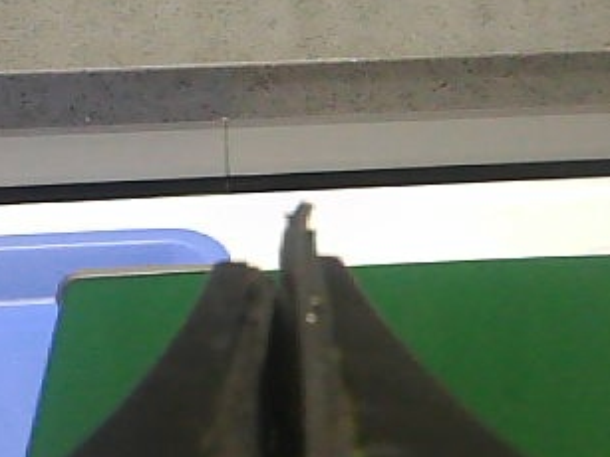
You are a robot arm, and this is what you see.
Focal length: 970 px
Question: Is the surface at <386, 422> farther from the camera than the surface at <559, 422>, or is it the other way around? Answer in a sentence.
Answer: As for the surface at <386, 422> and the surface at <559, 422>, the farther away is the surface at <559, 422>.

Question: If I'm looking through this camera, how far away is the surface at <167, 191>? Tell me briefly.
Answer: The scene depth at the surface at <167, 191> is 64.3 centimetres.

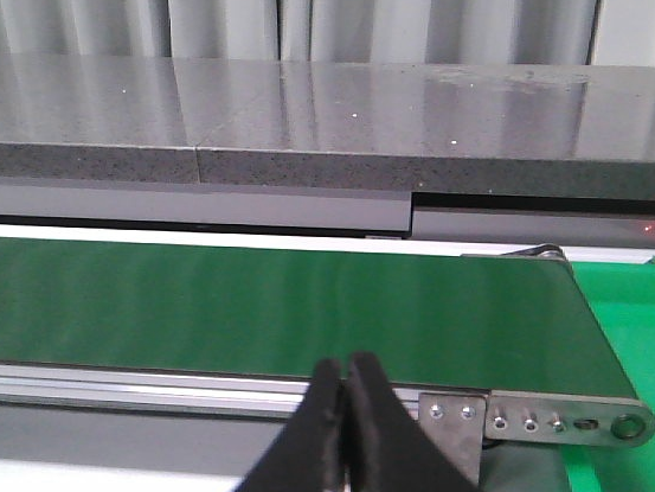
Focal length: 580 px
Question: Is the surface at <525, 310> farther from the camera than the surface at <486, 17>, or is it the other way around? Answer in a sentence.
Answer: As for the surface at <525, 310> and the surface at <486, 17>, the farther away is the surface at <486, 17>.

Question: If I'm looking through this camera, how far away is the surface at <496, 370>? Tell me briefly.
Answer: The scene depth at the surface at <496, 370> is 30.6 centimetres.

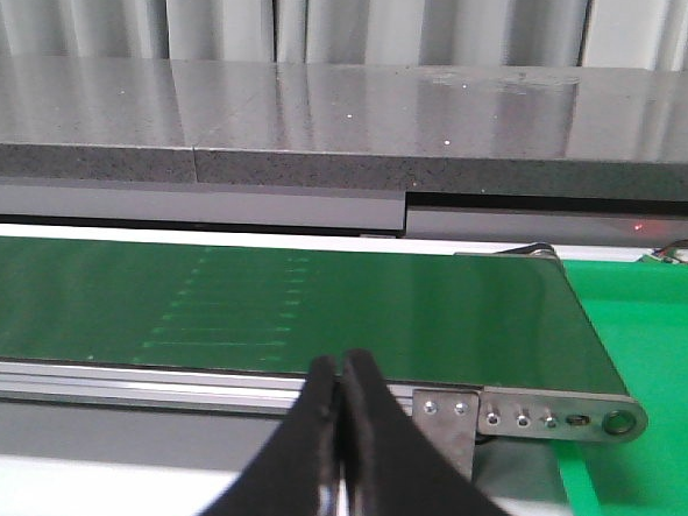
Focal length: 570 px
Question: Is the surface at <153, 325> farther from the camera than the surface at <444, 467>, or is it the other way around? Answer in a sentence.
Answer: As for the surface at <153, 325> and the surface at <444, 467>, the farther away is the surface at <153, 325>.

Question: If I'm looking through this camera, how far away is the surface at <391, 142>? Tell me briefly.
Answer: The scene depth at the surface at <391, 142> is 61.3 centimetres.

